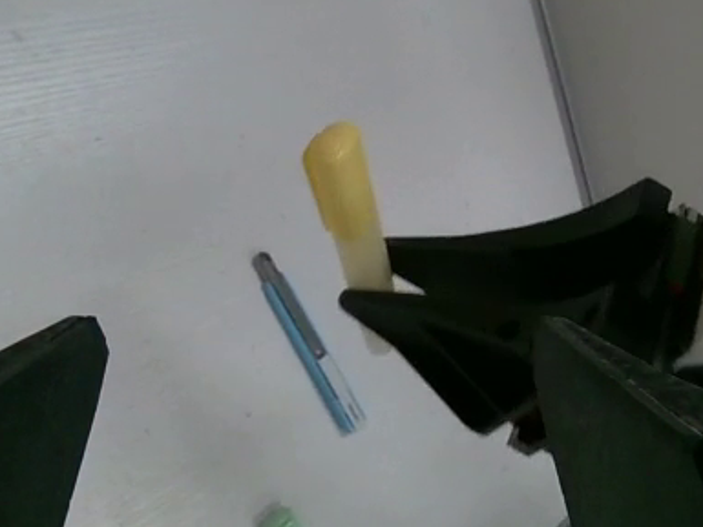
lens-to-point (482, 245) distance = 286mm.
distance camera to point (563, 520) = 665mm.
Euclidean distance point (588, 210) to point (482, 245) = 43mm.
